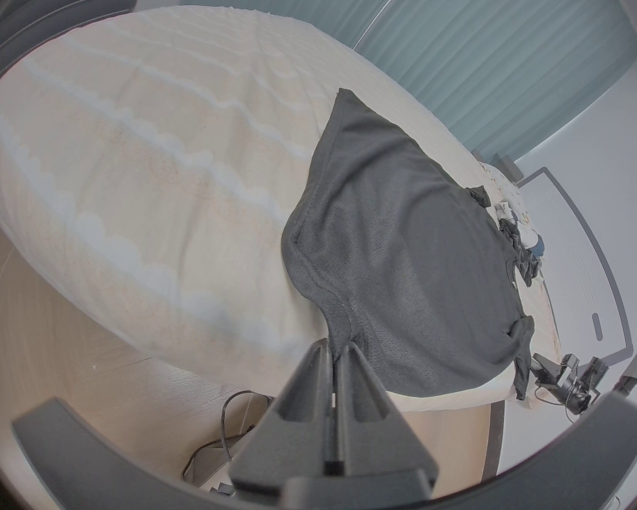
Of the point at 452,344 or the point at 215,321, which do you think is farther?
the point at 452,344

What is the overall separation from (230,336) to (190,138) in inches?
5.41

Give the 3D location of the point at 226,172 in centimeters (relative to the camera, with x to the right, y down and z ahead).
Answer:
(-6.5, -5.6, 12.5)

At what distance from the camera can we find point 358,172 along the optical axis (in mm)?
189

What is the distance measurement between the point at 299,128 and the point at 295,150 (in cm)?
3.9

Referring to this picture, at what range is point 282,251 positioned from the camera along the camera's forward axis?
12.5 centimetres

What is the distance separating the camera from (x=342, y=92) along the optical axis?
0.283 m

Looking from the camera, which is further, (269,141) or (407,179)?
(407,179)

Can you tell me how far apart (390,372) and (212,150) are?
0.204m

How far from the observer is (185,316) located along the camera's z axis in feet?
0.303

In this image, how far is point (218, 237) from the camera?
0.358 feet

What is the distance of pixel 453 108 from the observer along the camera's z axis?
1130 mm

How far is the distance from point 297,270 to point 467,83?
1.892 meters

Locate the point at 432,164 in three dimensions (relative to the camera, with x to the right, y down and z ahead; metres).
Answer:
(0.216, -0.172, 0.323)

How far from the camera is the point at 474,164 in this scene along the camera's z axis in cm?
89.2

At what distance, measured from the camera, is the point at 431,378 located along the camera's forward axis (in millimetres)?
137

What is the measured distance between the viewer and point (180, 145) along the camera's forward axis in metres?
0.114

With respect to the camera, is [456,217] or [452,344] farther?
[456,217]

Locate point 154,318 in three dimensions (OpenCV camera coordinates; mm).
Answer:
(-86, 34, 87)

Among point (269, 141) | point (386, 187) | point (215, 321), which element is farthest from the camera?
point (386, 187)

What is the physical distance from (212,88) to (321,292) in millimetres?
221

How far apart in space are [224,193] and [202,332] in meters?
0.084

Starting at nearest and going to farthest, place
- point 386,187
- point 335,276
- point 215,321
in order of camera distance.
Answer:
1. point 215,321
2. point 335,276
3. point 386,187
